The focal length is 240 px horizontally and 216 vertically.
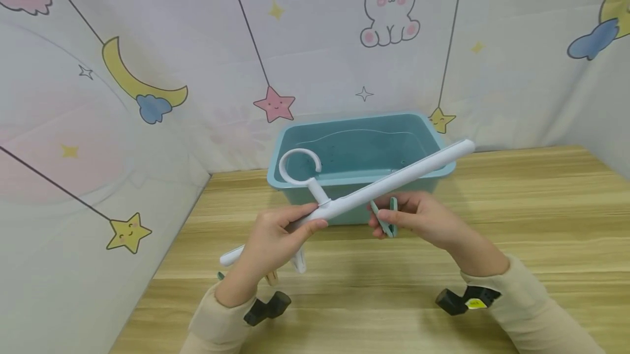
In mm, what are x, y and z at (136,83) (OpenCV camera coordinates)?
(-403, -229, 531)

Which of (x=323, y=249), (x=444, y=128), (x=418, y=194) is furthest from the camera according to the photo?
(x=444, y=128)

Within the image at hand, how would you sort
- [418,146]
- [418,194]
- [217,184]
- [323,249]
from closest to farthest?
[418,194] < [323,249] < [418,146] < [217,184]

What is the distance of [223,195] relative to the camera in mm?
660

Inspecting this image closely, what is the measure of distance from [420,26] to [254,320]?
0.61 m

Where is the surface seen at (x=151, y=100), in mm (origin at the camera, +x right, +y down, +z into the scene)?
(-387, -197, 558)

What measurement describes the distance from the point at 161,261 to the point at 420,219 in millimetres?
543

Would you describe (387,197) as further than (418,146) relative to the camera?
No

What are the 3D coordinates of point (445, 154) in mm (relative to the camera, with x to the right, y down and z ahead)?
(144, -28, 274)

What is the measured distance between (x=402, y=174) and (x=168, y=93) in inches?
22.55

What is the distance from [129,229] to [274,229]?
0.37 metres

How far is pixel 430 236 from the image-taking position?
29.2 cm

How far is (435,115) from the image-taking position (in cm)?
60.3

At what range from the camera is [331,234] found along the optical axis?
51.6cm

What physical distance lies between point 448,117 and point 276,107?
1.416ft

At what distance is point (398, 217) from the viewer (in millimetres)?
294

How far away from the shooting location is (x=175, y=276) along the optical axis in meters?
0.49

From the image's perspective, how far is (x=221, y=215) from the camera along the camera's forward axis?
0.60 m

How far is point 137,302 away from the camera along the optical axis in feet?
1.50

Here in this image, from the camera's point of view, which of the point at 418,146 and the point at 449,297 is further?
the point at 418,146

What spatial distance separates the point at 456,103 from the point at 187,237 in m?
0.73

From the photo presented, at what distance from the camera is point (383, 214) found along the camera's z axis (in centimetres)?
29.6

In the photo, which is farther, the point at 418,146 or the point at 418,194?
the point at 418,146
